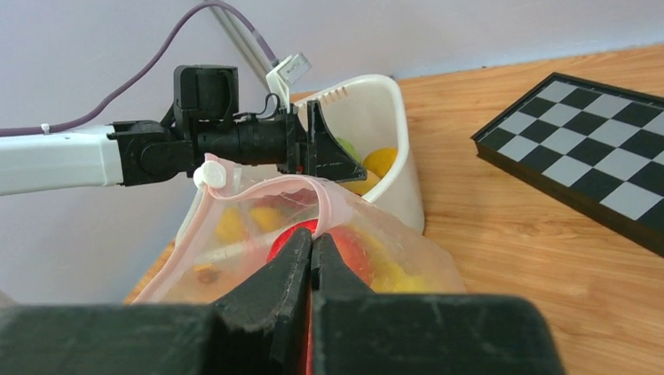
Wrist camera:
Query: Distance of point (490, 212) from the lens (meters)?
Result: Roughly 0.492 meters.
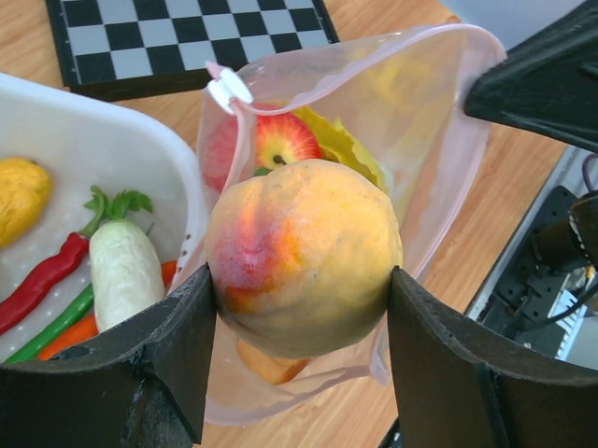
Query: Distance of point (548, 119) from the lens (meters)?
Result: Roughly 0.138 meters.
